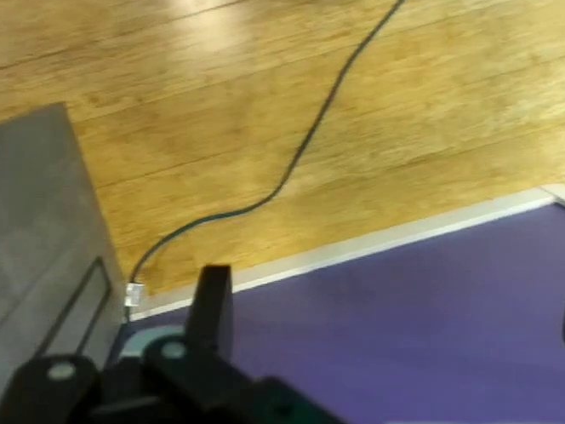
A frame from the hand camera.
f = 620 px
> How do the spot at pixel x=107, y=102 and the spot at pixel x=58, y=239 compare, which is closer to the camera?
The spot at pixel x=58, y=239.
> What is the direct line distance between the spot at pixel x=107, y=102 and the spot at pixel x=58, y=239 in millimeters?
About 307 mm.
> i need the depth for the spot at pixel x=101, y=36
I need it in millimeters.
About 1137 mm.
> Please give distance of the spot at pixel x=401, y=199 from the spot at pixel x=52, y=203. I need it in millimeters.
About 670 mm.
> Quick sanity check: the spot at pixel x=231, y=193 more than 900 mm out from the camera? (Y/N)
Y.
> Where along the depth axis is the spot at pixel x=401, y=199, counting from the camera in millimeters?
About 1278 mm.
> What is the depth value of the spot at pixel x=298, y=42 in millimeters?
About 1164 mm.
